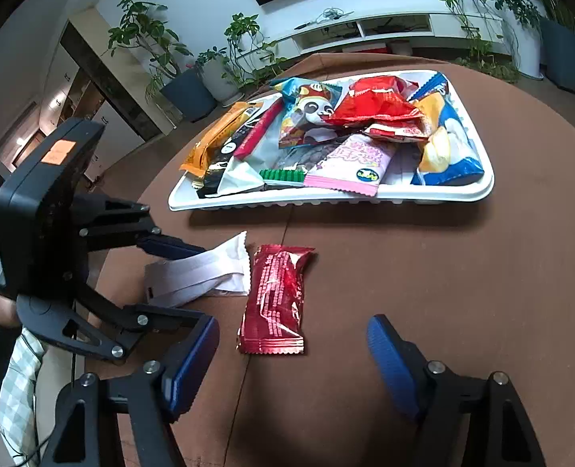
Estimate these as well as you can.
Operator: Which sits further from the lens, pixel (228, 403) or pixel (393, 63)?
Robot: pixel (393, 63)
Operator: Find which of pixel (457, 283) and pixel (286, 252) lies farther from the camera.
Robot: pixel (286, 252)
Operator: Pixel (193, 90) — depth? No need to be exact.
Robot: 1915 mm
